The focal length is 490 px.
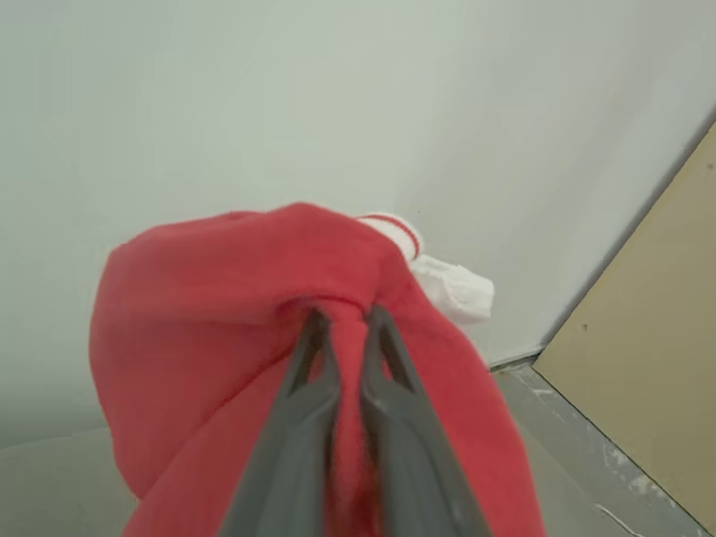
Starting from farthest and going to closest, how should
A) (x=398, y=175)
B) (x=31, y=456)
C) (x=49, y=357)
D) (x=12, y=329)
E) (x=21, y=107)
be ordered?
(x=398, y=175) > (x=49, y=357) > (x=12, y=329) > (x=31, y=456) > (x=21, y=107)

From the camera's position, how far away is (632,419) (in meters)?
1.082

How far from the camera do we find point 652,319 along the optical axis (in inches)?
42.04

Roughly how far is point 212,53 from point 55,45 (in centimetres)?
13.5

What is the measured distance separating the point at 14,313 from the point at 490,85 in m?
0.634

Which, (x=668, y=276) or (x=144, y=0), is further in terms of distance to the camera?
(x=668, y=276)

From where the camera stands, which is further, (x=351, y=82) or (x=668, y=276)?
(x=668, y=276)

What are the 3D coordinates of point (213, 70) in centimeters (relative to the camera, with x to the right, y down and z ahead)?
(-13.8, -18.9, 46.3)

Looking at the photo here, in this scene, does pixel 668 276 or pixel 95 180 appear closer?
pixel 95 180

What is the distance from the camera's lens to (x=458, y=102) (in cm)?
65.3

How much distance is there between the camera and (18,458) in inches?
15.75

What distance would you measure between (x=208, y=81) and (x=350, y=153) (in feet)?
0.659

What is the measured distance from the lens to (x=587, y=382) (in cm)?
117.4

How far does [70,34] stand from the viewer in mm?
373

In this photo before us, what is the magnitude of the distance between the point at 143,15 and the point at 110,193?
0.526 ft

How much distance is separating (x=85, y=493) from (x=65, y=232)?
24.2 cm

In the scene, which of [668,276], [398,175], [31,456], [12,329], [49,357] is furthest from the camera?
[668,276]

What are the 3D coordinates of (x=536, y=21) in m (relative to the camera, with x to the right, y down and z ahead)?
(0.238, -0.332, 0.680)

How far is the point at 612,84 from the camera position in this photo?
82.8cm

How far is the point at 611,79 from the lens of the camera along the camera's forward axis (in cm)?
82.0

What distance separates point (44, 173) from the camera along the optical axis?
16.07 inches

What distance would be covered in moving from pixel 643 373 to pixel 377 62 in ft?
2.992

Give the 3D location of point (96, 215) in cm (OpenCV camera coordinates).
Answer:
(-25.5, -5.3, 45.6)
